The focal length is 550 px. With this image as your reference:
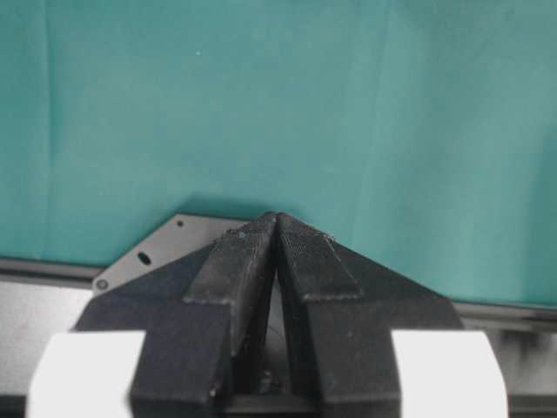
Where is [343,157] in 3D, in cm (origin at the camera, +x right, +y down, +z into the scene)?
(5.9, -3.8, 44.0)

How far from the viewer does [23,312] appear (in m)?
0.465

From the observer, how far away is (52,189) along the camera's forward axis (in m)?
0.436

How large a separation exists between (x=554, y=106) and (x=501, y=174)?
67 mm

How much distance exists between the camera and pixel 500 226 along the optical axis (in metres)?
0.461

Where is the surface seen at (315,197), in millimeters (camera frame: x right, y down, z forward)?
(38, -7, 448)

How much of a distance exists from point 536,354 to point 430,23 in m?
0.305

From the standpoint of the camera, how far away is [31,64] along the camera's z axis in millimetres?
411

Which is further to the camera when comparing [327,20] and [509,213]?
[509,213]

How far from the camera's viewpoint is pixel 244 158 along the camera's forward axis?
0.437 metres

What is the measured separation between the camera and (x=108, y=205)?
1.449 feet

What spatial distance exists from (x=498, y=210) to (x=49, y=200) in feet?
1.197

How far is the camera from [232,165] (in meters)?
0.438

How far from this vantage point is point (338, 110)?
430mm

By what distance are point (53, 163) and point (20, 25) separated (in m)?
0.104

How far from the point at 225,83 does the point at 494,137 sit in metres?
0.218

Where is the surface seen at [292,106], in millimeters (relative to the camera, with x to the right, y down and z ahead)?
(19, -76, 428)

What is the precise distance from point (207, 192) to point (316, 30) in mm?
151

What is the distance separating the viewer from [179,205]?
0.444 metres
